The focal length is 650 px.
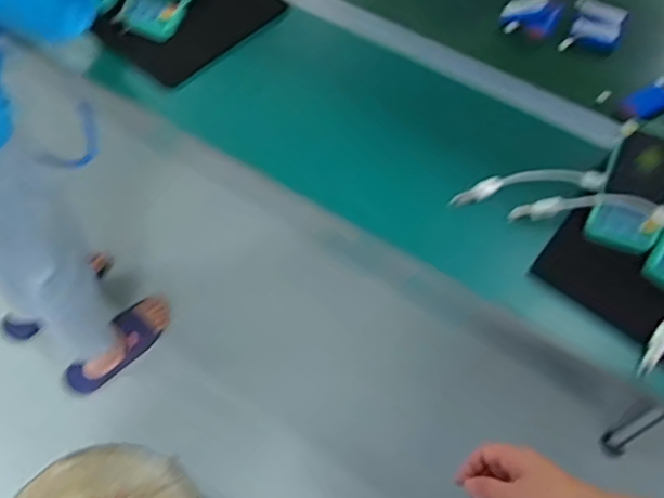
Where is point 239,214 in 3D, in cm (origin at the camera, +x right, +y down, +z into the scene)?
(-19.2, -7.1, 135.2)

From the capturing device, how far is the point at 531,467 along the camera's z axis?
51.7 centimetres

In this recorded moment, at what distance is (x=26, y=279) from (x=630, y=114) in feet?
3.180

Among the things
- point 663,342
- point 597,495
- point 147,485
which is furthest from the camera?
point 147,485

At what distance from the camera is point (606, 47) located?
0.952m

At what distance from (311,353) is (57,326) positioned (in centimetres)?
50.4

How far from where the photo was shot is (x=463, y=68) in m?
0.899

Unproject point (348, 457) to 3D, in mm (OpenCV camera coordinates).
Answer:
(31, 413, 1295)

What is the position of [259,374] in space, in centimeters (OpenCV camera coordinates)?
(-15.0, 25.8, 133.8)

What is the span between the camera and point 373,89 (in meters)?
0.927

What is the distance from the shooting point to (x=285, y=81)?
93.9 cm

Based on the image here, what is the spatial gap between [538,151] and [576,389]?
0.619m

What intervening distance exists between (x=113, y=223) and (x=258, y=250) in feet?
1.010

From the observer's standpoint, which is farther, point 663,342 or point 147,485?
point 147,485

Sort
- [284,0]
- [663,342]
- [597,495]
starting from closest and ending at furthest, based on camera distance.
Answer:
[597,495]
[663,342]
[284,0]

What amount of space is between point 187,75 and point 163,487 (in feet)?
1.891

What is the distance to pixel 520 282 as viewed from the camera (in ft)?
2.413

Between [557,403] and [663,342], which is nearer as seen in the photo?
[663,342]

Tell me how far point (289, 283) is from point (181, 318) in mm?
242

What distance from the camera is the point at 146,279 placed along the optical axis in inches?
53.99

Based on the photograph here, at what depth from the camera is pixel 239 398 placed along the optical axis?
130.5 centimetres

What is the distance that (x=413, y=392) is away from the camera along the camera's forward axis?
1.366m

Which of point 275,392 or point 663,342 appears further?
point 275,392
